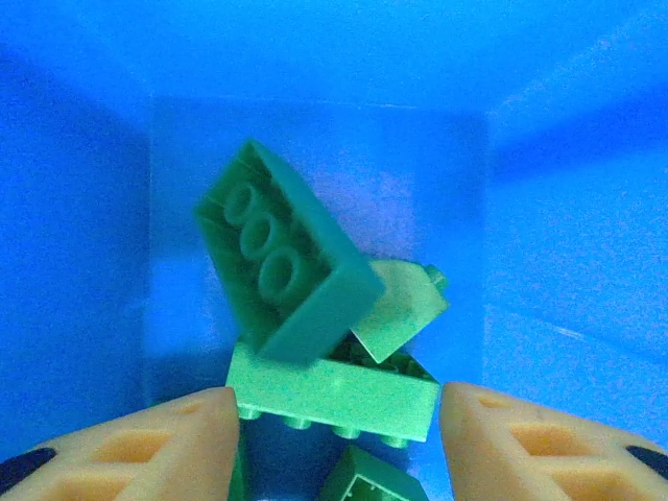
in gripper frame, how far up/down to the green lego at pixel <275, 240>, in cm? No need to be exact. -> Up by 3 cm
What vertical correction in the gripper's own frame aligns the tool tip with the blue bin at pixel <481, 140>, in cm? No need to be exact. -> Up by 4 cm
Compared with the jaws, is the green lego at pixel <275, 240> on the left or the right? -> Left
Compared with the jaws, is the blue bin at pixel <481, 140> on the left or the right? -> Right
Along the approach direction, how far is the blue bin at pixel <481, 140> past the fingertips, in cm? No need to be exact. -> 9 cm
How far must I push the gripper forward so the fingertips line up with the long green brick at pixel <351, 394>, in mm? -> 21 mm
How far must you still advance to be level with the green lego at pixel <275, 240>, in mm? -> 27 mm
